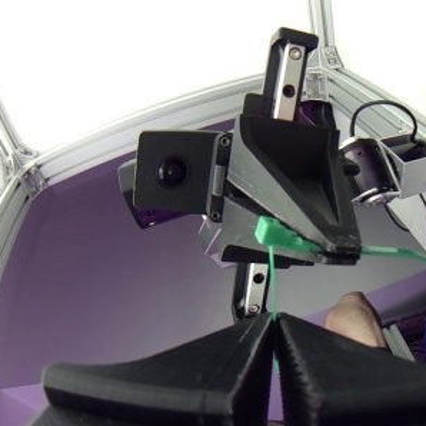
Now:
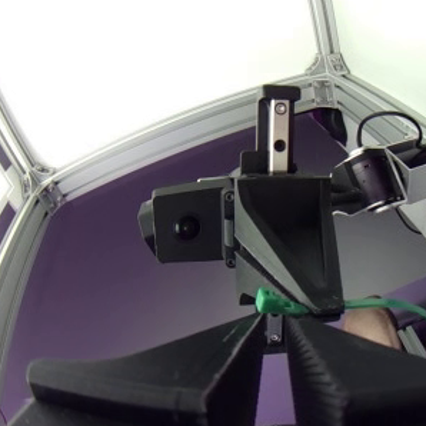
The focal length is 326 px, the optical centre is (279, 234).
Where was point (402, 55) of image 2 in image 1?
[400, 49]
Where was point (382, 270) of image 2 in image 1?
[364, 269]
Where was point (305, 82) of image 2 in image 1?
hidden
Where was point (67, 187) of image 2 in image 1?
[50, 172]
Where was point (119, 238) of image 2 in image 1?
[100, 228]
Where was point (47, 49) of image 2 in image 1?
[39, 28]
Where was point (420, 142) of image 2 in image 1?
[415, 136]
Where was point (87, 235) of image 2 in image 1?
[68, 224]
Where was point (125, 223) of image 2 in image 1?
[106, 213]
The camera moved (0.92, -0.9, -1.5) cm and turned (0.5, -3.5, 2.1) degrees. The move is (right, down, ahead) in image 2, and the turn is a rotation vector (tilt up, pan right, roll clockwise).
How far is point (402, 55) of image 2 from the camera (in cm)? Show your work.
Same point in image 1: (400, 49)
Lens distortion: too large to triangulate
Depth ~ 41.8 cm
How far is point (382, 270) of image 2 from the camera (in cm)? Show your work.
Same point in image 1: (364, 269)
Lens distortion: small
With the camera's turn undone = (364, 269) rotated by (-0.5, 3.5, -2.1) degrees = (387, 269)
Disparity in x = 387 - 382 = 5 px, too small to triangulate
Depth ~ 156.1 cm
